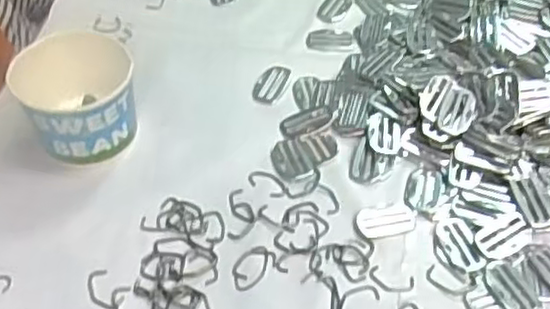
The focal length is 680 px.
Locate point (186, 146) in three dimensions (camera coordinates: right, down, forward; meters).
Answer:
(-0.075, -0.007, 0.581)

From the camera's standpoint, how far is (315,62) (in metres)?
0.653

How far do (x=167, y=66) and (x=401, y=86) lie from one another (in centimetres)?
22.2

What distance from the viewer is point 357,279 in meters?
0.492

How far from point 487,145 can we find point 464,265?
0.111 meters

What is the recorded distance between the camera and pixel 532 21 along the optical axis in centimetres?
66.3

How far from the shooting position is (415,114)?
582mm

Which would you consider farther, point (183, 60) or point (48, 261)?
point (183, 60)

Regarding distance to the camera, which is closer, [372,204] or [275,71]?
[372,204]

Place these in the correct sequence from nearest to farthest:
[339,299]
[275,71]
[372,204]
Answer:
1. [339,299]
2. [372,204]
3. [275,71]

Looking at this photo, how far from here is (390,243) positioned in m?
0.512

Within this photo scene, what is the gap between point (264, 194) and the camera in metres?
0.548

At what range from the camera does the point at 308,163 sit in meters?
0.568

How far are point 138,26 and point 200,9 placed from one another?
6.7 cm

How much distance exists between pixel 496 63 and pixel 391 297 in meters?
0.252

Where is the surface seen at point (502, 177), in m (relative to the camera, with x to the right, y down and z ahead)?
(0.183, 0.019, 0.541)

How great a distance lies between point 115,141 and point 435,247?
26.9cm

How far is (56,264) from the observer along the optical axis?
50.7cm

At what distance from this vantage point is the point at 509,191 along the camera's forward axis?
1.741 ft

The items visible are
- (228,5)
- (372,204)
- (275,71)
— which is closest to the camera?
(372,204)

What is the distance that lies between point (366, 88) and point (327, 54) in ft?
0.215

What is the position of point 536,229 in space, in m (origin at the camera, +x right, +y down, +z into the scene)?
(0.198, 0.057, 0.507)
